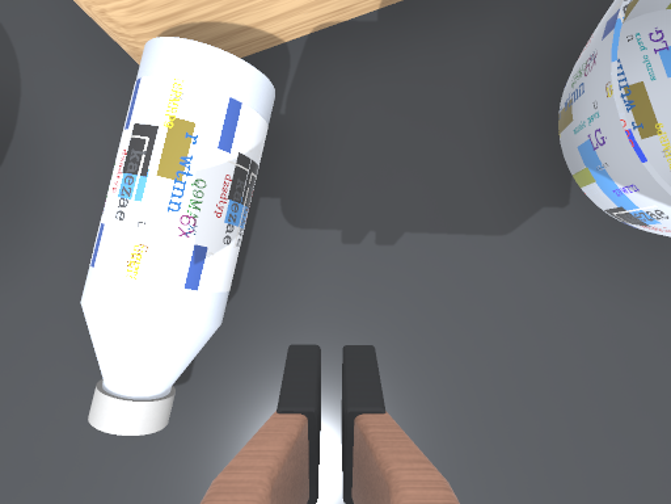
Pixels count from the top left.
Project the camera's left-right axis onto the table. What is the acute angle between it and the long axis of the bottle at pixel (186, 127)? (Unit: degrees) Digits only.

77

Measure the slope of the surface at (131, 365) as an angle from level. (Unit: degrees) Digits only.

29

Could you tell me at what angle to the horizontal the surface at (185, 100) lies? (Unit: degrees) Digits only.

10

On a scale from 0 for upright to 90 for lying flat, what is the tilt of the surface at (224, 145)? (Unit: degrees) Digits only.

45

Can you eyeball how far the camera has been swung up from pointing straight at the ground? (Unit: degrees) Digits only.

4

